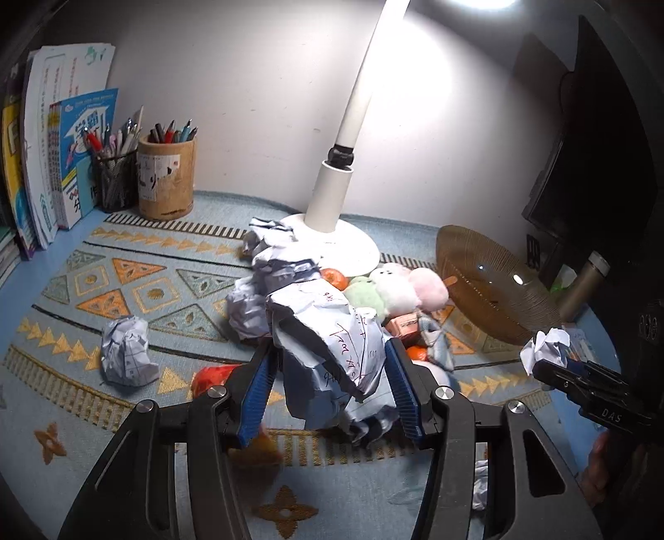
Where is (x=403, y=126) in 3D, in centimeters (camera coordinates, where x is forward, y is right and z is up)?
(35.7, 12.3, 24.9)

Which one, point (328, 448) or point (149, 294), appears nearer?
point (328, 448)

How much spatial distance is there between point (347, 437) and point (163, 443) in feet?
0.523

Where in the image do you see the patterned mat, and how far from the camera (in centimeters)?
(137, 291), 22.1 centimeters

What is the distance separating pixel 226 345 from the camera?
21.4 centimetres

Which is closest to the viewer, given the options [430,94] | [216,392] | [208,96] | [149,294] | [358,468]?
[216,392]

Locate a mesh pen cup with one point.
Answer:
[114,179]

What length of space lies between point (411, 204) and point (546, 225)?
0.297 metres

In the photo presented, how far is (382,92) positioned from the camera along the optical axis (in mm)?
318

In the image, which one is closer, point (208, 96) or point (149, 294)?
point (149, 294)

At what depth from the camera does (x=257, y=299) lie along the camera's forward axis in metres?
0.204

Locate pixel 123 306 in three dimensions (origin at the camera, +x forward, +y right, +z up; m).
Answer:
(0.200, -0.212, -0.030)

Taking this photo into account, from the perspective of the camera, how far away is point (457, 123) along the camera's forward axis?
35.0cm

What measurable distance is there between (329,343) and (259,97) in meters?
0.386

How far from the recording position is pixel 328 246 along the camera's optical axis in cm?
35.4

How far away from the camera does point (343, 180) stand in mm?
333

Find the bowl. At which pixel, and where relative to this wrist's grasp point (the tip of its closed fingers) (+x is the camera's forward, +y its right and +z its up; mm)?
[490, 287], offset (303, 319, 16)

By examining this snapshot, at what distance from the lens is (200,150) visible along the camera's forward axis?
1.143ft

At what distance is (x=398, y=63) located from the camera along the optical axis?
0.931 feet

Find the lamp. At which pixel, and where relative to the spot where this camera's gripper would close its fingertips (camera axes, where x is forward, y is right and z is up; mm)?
(336, 195), offset (217, 11, 150)

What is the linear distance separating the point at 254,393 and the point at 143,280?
246 millimetres

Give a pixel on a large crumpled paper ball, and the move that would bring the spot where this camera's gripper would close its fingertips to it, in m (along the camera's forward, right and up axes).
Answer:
[332,345], offset (-0.040, 0.001, 0.010)

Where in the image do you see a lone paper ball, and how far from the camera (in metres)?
[127, 351], 0.133 metres
